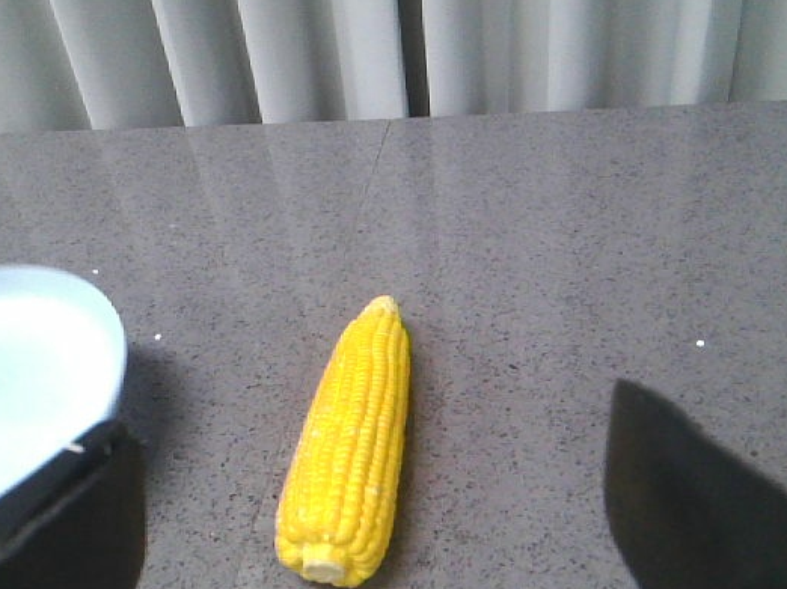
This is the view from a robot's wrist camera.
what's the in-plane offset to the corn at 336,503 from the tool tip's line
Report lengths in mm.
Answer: Move the gripper 16 mm to the left and 132 mm down.
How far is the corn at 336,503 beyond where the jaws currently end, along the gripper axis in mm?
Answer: That'd be 158 mm.
